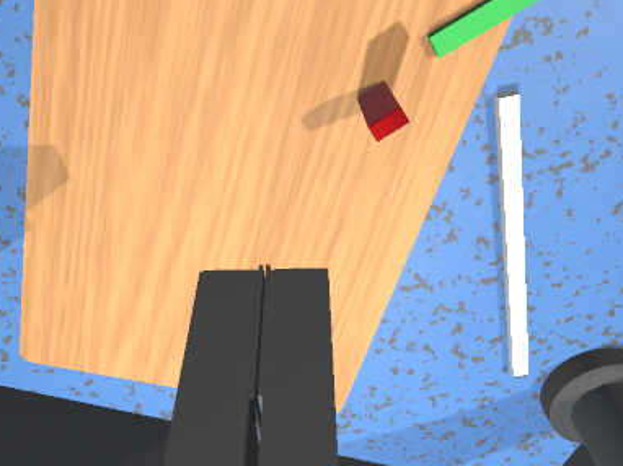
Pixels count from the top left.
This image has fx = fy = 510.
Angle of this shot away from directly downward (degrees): 31
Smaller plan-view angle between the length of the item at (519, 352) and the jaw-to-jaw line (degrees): 79
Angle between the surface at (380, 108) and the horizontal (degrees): 89
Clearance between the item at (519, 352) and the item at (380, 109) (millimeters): 62
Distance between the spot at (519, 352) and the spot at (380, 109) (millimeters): 241
